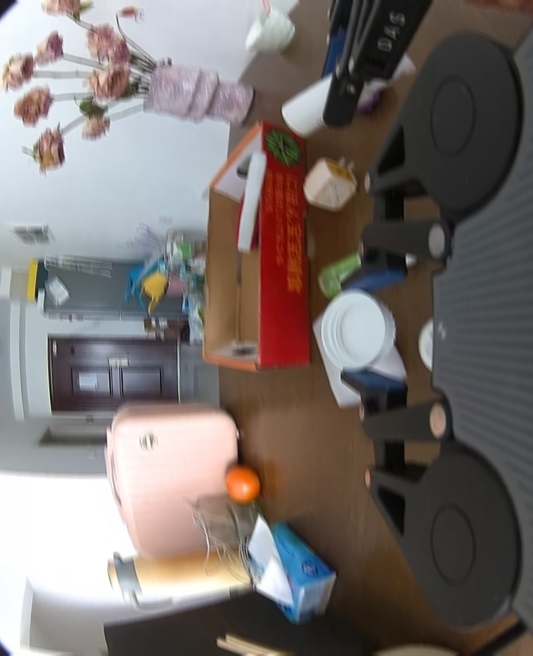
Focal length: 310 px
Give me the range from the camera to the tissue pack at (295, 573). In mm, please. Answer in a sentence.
The camera is separated from the tissue pack at (295, 573) by 295 millimeters.
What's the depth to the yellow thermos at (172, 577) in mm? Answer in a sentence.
The estimated depth of the yellow thermos at (172, 577) from the camera is 457 millimeters.
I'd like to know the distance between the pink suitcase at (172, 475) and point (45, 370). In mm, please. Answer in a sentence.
distance from the pink suitcase at (172, 475) to point (45, 370) is roughly 4575 millimeters
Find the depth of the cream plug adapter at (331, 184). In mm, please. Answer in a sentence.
The camera's distance to the cream plug adapter at (331, 184) comes out to 288 millimeters.
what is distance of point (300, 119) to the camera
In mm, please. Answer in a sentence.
Relative to the camera, point (300, 119) sits at a depth of 172 millimeters.
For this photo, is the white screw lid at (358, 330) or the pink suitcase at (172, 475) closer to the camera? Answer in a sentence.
The white screw lid at (358, 330) and the pink suitcase at (172, 475) differ in depth, and the closer of them is the white screw lid.
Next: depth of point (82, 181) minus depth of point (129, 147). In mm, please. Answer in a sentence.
Relative to point (129, 147), point (82, 181) is further back by 189 millimeters.
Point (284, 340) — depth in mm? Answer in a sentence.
The distance from the camera to point (284, 340) is 350 millimeters.
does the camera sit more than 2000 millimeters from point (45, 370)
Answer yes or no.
Yes
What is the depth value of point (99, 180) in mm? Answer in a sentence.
From the lens, point (99, 180) is about 1235 millimeters away.
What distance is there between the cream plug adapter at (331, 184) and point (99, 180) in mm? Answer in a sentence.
The cream plug adapter at (331, 184) and point (99, 180) sit about 1462 millimeters from each other.
